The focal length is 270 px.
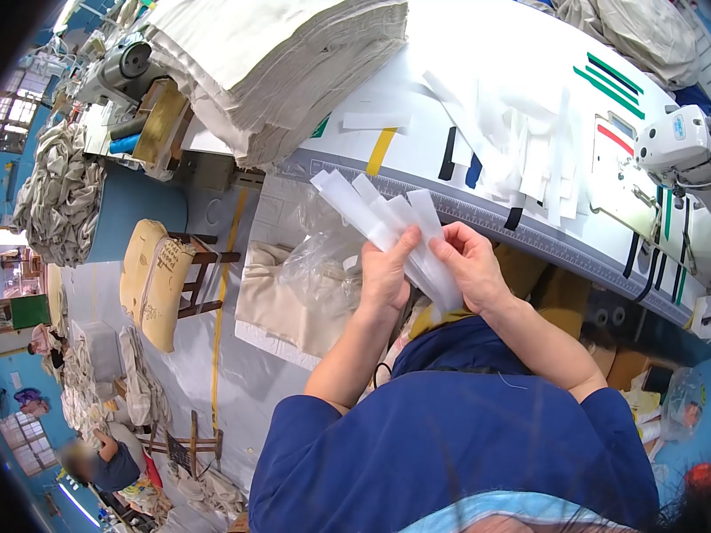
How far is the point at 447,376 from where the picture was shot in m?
0.290

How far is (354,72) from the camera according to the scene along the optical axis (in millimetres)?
302

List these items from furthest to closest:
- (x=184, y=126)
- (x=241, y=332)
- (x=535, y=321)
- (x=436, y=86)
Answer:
(x=241, y=332)
(x=184, y=126)
(x=436, y=86)
(x=535, y=321)

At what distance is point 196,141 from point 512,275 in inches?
26.72

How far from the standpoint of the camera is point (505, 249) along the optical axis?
0.466 m

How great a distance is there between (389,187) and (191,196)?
1352mm

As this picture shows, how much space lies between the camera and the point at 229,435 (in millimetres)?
1246

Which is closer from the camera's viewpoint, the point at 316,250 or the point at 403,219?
the point at 403,219

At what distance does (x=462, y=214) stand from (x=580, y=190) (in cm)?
18.5

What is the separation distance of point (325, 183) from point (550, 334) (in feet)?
1.066

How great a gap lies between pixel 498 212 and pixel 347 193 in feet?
0.678

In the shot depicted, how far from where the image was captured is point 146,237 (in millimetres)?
739

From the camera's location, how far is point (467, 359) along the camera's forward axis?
358mm

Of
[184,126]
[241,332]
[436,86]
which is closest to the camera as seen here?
[436,86]

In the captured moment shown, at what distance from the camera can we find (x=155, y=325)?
0.766m

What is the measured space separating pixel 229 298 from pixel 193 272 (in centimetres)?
23.1

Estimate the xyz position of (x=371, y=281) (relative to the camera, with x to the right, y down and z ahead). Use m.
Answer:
(0.018, 0.018, 0.321)

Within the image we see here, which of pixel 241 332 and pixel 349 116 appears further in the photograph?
pixel 241 332

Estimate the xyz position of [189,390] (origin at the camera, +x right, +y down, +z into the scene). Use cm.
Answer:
(-102.1, 72.7, 130.2)

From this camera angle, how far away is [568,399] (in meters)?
0.219

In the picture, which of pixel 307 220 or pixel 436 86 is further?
pixel 307 220

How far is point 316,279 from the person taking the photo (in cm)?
55.8

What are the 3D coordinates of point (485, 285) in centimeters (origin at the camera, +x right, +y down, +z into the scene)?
(14.5, 2.1, 28.3)
